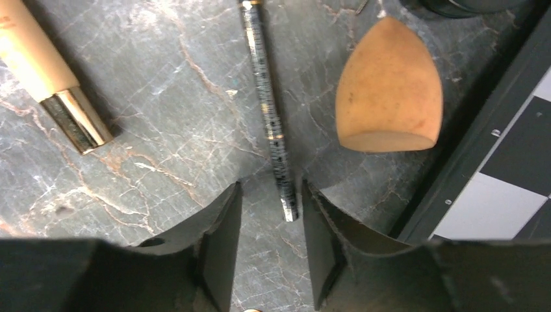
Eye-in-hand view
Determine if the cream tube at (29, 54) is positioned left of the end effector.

yep

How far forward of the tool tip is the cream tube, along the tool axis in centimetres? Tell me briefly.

2.5 cm.

